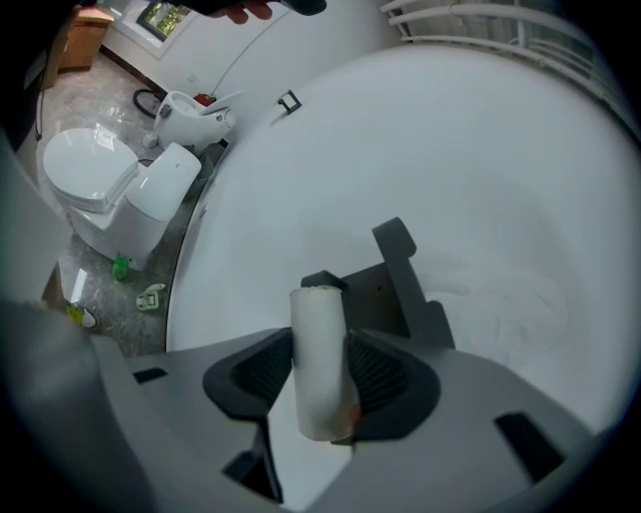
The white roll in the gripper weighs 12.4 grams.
**Not the pixel distance, the real one: how far is the old roll at [317, 323] from the spot at pixel [217, 324]? (Unit: mm)**
332

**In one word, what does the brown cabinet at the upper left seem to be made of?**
Wood

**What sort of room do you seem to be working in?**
I seem to be in a bathroom with white walls.

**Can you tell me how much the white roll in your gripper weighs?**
The white roll weighs 12.4 grams.

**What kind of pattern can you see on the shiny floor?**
Grey, marble-like mottling

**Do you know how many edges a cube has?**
Twelve edges

**What's the distance to the spot at pixel [418, 150] from the camera position? (Unit: mm)**
185

